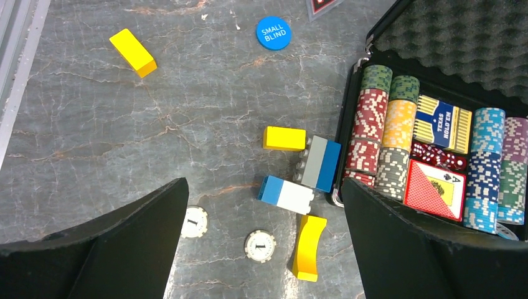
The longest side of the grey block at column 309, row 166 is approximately 6.3 cm.
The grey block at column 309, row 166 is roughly 2.5 cm across.
